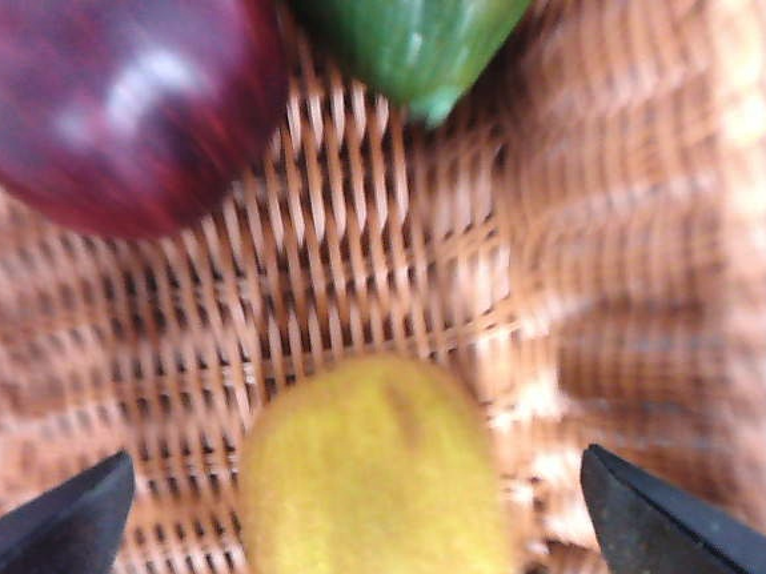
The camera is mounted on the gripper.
the wicker basket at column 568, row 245 left or right of hand = right
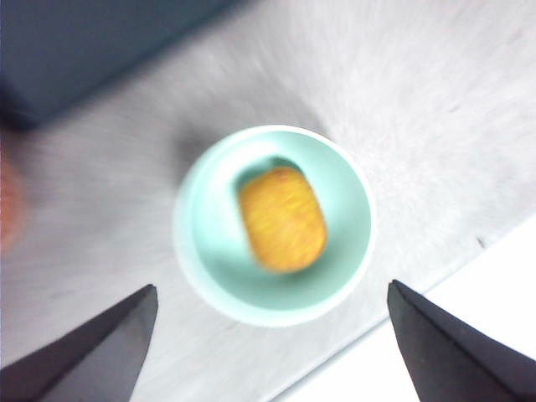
the teal bowl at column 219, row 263 left or right of hand = left
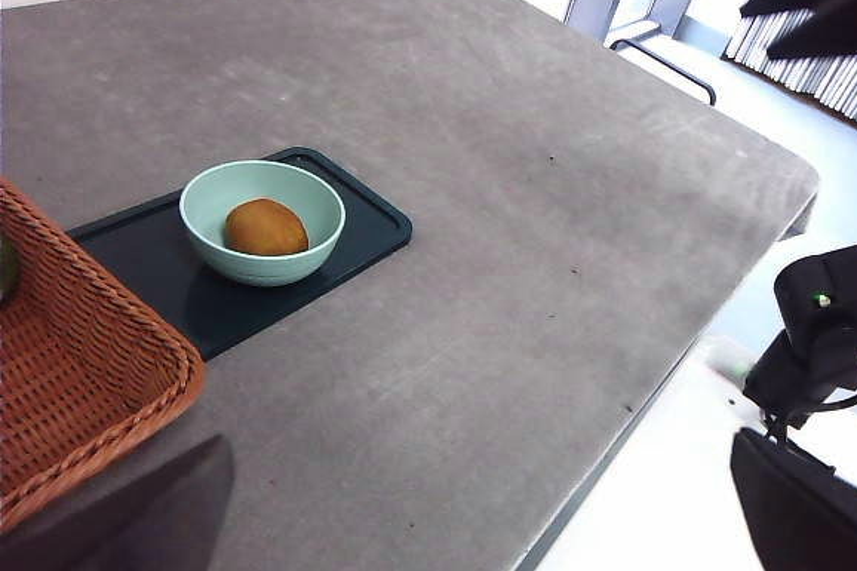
the brown wicker basket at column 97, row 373 left or right of hand = left
